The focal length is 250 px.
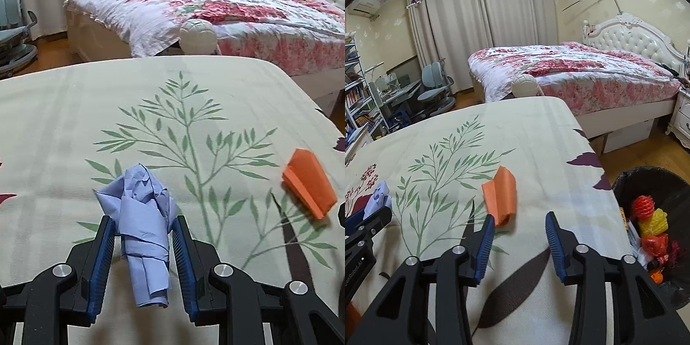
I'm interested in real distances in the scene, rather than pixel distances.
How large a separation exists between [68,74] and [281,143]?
28.7cm

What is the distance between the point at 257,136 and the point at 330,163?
83 millimetres

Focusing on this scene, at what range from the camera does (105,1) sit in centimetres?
86.5

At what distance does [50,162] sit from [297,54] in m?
0.95

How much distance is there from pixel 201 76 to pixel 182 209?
209mm

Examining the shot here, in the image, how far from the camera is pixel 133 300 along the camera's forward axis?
0.422ft

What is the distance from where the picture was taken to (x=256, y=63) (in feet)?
1.21

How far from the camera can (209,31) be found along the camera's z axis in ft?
1.66

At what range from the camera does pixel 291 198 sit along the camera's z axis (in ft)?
0.61

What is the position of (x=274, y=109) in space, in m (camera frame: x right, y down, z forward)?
(0.122, -0.072, 0.272)

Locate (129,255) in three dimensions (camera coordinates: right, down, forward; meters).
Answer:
(-0.017, 0.035, 0.099)

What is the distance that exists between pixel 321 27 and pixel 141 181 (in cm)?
117.9

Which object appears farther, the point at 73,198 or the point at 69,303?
the point at 73,198

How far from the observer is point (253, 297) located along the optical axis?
0.07 m

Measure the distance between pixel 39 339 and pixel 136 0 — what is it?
3.116 ft

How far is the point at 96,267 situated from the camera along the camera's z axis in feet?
0.26

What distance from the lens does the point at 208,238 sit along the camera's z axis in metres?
0.16

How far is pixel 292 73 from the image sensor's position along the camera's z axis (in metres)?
0.86

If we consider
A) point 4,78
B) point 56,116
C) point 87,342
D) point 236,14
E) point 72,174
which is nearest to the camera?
point 87,342

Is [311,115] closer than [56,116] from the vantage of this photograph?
No

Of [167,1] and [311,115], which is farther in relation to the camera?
[167,1]

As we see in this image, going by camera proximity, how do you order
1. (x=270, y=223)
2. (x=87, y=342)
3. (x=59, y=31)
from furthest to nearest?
1. (x=59, y=31)
2. (x=270, y=223)
3. (x=87, y=342)

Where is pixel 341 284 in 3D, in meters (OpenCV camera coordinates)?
(0.124, 0.080, 0.136)
